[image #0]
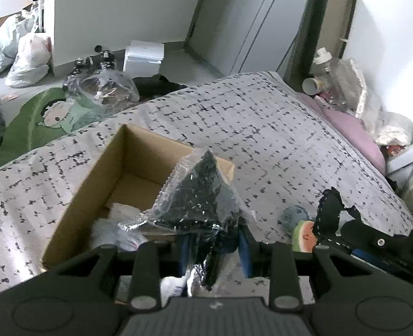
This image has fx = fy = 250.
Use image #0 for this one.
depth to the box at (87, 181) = 23.1 centimetres
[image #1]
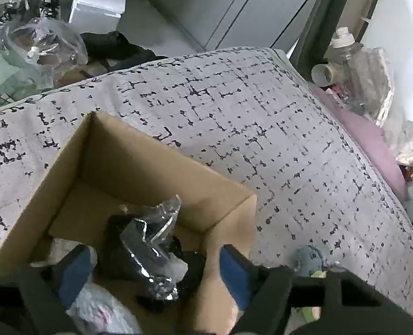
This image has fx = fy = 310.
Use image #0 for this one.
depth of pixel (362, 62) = 81.8 centimetres
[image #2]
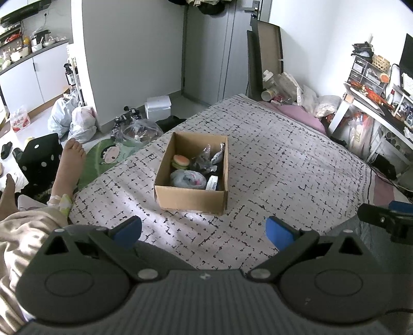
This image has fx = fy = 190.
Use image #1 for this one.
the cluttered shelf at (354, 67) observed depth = 71.7 centimetres
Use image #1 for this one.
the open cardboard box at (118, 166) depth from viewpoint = 25.4 centimetres
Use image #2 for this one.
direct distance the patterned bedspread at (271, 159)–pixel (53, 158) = 117.4 centimetres
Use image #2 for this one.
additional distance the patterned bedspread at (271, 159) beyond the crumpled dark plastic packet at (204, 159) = 9.3 centimetres
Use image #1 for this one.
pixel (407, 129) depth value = 74.4 centimetres
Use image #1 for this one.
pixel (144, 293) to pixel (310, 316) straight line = 19.2 centimetres
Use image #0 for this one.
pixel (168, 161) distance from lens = 31.0 centimetres
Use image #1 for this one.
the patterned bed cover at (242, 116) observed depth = 44.7 centimetres
